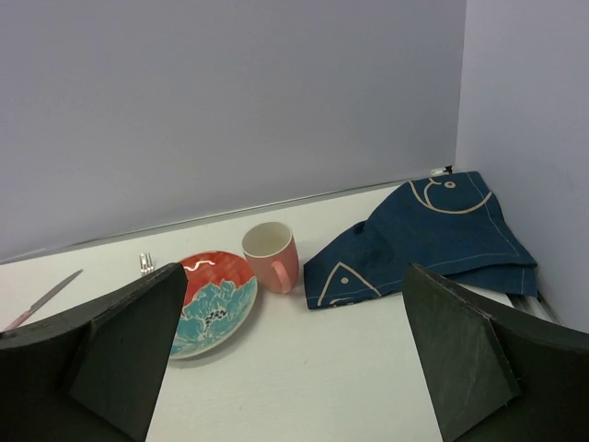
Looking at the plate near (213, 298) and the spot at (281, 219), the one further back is the spot at (281, 219).
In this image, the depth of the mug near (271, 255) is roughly 20.6 in.
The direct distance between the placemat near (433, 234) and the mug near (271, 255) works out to 10.7 in.
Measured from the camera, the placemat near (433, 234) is 23.4 in away.
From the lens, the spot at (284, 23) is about 22.5 in away.
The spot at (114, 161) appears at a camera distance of 28.4 in.
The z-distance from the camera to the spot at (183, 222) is 32.5 in.
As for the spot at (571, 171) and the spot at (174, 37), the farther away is the spot at (174, 37).
